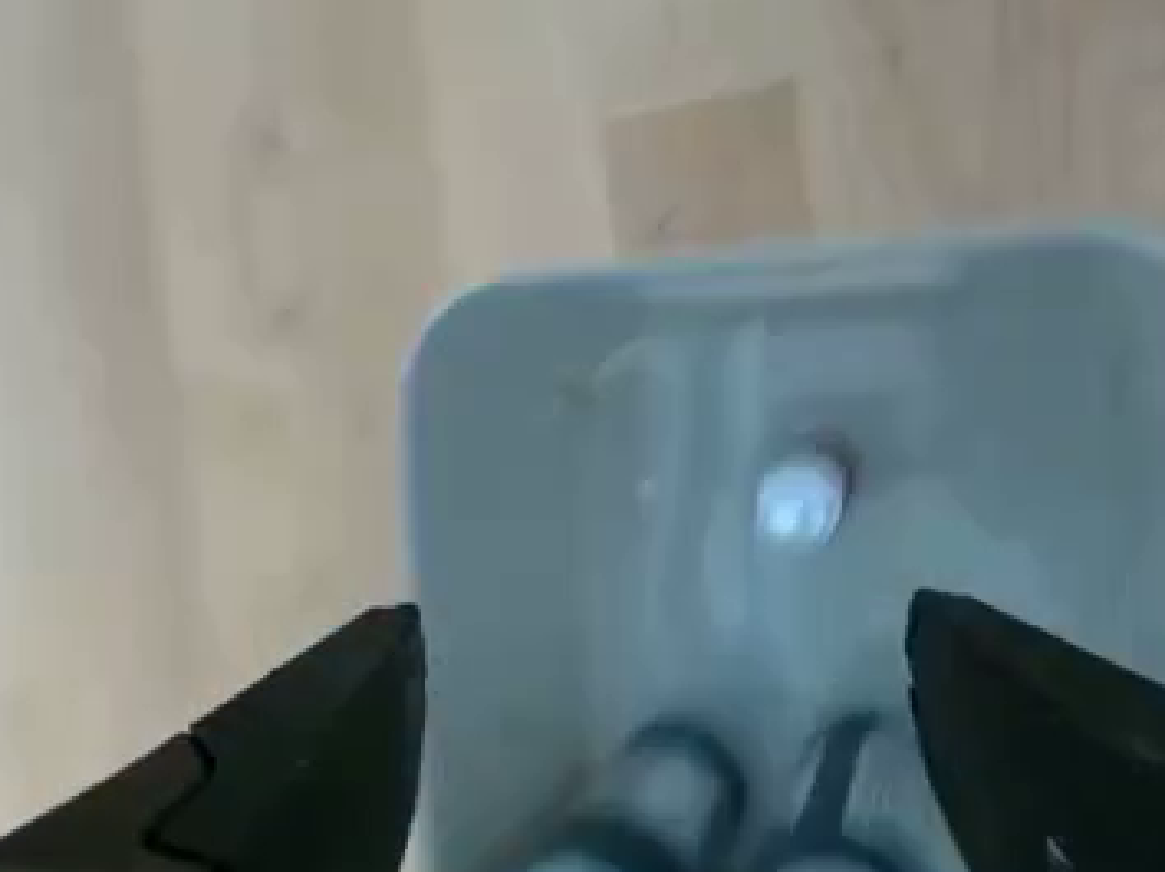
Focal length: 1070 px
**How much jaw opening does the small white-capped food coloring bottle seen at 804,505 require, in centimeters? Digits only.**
2

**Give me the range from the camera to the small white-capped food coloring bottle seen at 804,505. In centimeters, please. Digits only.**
24

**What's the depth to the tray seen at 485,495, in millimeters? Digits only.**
226

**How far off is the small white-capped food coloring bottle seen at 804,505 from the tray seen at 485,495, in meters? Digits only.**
0.07

